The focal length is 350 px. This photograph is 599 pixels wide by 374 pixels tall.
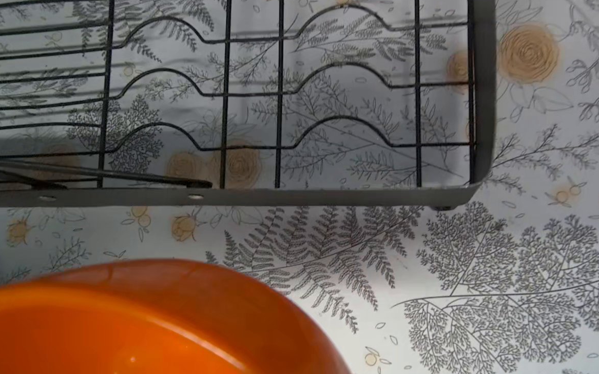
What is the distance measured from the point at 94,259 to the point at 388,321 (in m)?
0.23

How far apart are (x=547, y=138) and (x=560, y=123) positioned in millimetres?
12

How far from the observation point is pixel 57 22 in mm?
341

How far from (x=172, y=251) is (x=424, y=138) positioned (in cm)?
19.8

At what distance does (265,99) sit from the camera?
270 mm

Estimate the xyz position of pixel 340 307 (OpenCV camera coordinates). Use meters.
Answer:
(0.028, 0.077, 0.227)

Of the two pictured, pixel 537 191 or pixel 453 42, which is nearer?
pixel 537 191

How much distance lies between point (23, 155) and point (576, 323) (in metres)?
0.42

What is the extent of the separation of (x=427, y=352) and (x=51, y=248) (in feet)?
0.96

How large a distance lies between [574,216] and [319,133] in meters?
0.18

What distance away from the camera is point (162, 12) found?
1.020 ft

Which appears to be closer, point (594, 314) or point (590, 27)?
point (594, 314)

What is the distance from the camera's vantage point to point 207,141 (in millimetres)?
279

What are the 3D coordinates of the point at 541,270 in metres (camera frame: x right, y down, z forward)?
(0.154, 0.049, 0.191)

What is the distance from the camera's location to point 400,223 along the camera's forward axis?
225 millimetres

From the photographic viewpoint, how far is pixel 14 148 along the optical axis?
331mm

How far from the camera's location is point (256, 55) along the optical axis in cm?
27.8

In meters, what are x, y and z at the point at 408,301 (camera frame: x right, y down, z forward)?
(0.073, 0.071, 0.214)

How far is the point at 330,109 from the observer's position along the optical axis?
0.25m

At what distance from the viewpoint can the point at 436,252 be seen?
214 millimetres

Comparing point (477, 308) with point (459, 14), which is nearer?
point (477, 308)
